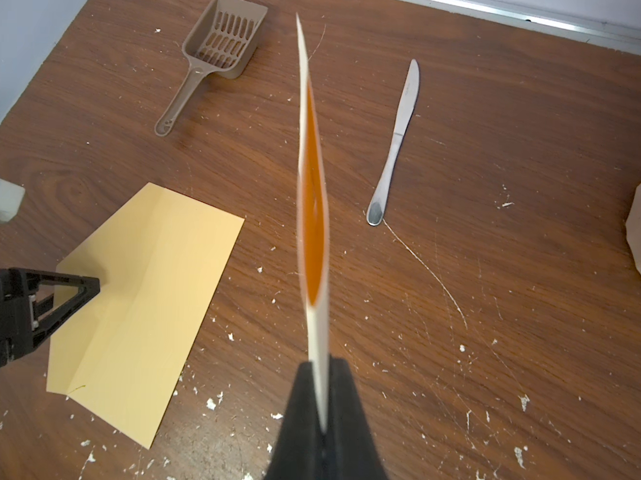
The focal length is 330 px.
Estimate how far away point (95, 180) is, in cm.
44.1
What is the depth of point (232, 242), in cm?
37.5
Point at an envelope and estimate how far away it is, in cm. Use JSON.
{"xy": [156, 255], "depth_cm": 38.2}
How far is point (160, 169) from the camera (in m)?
0.432
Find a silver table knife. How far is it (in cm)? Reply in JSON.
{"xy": [411, 89], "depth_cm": 40.6}
